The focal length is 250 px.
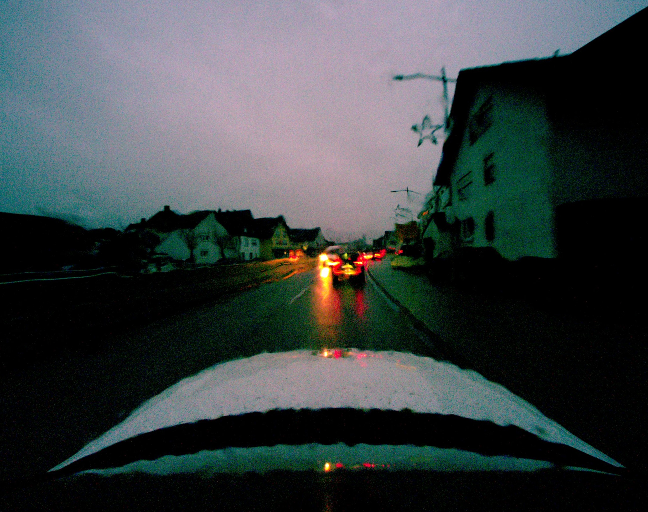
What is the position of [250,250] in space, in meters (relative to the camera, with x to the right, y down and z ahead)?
(-17.13, -1.16, 59.23)

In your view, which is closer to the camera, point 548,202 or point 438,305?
point 438,305

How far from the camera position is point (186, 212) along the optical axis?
4476 centimetres

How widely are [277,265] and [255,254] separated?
42716mm

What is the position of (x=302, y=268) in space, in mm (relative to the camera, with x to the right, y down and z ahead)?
(-2271, 1356, 26780)

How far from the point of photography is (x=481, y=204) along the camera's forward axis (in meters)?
13.9

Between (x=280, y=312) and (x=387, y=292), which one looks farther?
(x=387, y=292)

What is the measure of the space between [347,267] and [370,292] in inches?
141

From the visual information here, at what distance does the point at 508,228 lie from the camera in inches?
447

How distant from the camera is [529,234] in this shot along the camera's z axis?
9.92 m

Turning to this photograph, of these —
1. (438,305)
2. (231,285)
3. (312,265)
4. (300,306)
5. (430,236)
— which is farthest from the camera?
(312,265)

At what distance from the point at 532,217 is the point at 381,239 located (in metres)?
13.5

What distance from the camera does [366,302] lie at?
8019mm

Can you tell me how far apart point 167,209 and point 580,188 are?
49710mm

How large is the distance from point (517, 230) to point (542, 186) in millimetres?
2178

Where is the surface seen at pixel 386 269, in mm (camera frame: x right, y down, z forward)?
(5088, 1072, 20815)

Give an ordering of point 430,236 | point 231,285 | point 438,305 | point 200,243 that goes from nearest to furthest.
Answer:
point 438,305, point 231,285, point 430,236, point 200,243

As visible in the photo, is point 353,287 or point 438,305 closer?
point 438,305

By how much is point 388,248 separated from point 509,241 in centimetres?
1161

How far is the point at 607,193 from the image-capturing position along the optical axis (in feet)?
27.2

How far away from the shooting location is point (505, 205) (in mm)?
11488

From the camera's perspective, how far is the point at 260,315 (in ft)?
22.2

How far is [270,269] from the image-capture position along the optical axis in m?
19.7
